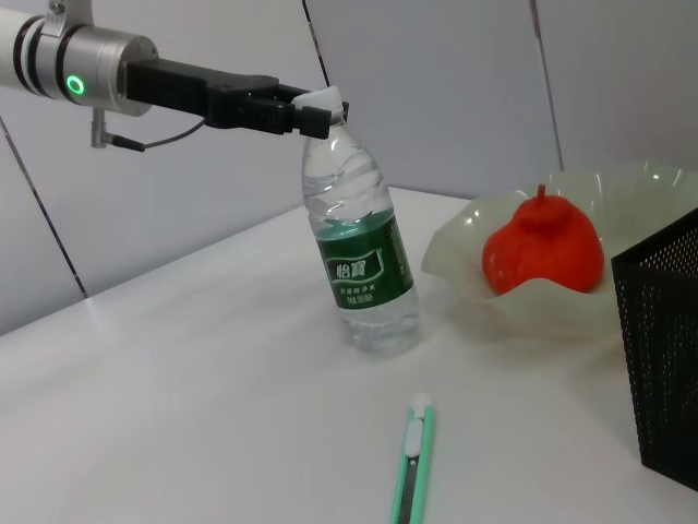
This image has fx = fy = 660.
[INFO] the spot at pixel (481, 258) observed depth: 532 millimetres.
[INFO] lens-to-spot at pixel (285, 465) distance: 401 millimetres.
[INFO] the spot at pixel (488, 485) range from camera: 337 millimetres.
[INFO] 3D distance between the spot at pixel (25, 350) and the spot at pixel (543, 344): 553 millimetres.
